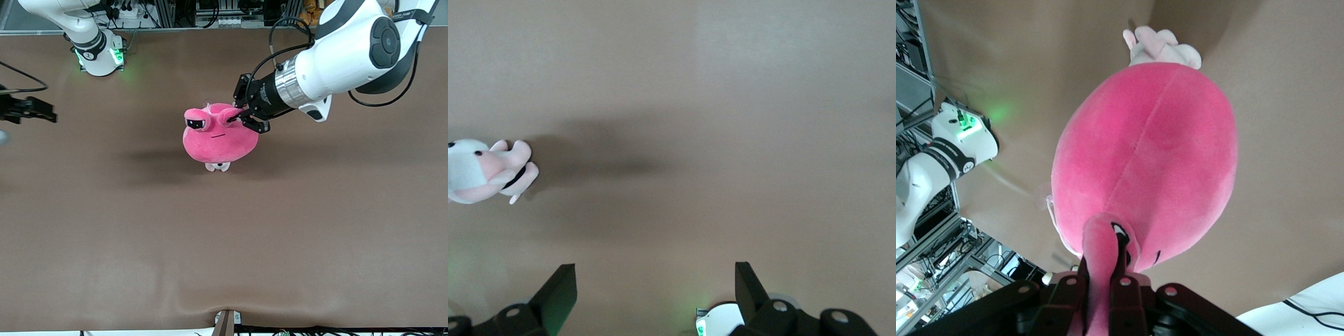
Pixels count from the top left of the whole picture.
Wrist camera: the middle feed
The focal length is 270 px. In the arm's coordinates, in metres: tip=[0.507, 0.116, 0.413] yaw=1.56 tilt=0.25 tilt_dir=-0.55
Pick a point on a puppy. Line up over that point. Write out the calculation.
Puppy: pixel (487, 172)
Spot straight below the gripper: (692, 133)
Error right in the picture: about -0.354 m
Error up in the picture: about -0.044 m
Picture right, in the arm's axes = (cos(yaw), sin(yaw)) = (cos(1.56), sin(1.56)) = (0.011, 1.000)
Picture up, in the arm's axes = (-sin(yaw), cos(yaw)) = (-1.000, 0.011)
Move = error right * picture right + error up * picture up = -0.354 * (0.011, 1.000) + (-0.044) * (-1.000, 0.011) = (0.040, -0.354) m
Target = tip + move = (0.507, 0.116) + (0.040, -0.354) = (0.547, -0.238) m
Distance to move = sqrt(0.040^2 + (-0.354)^2) = 0.356 m
Already lined up (within 0.02 m)? 0.356 >= 0.02, so no
